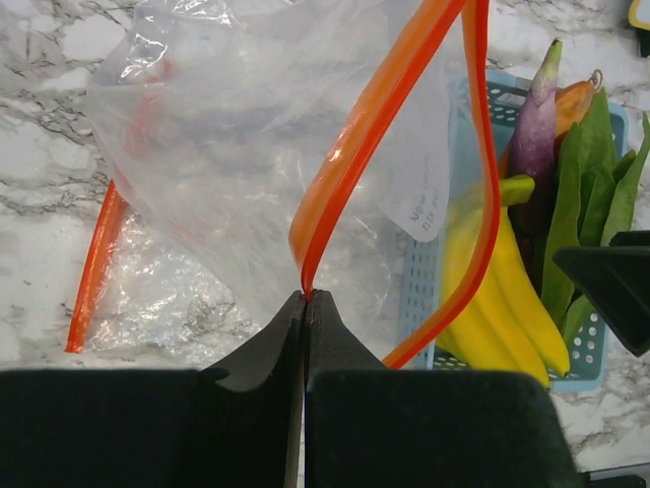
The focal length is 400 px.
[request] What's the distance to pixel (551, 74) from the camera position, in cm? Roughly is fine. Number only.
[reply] 33
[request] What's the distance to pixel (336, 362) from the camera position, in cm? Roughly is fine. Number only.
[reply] 8
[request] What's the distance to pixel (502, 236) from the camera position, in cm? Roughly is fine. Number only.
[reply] 38
